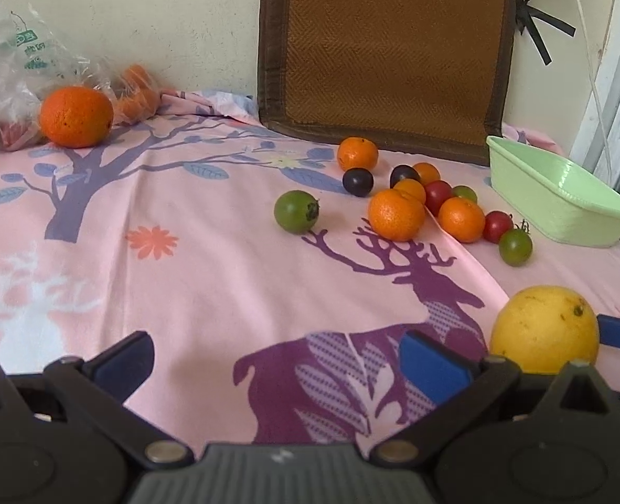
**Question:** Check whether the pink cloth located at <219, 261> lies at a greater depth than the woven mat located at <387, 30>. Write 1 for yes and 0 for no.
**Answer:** 0

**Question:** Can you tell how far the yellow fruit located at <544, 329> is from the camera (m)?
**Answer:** 0.160 metres

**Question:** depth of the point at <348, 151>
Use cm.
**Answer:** 34.9 centimetres

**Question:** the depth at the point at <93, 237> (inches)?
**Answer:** 8.4 inches

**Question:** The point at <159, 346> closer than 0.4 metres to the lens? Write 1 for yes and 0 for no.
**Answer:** 1

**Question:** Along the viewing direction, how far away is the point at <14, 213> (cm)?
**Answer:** 21.6 centimetres

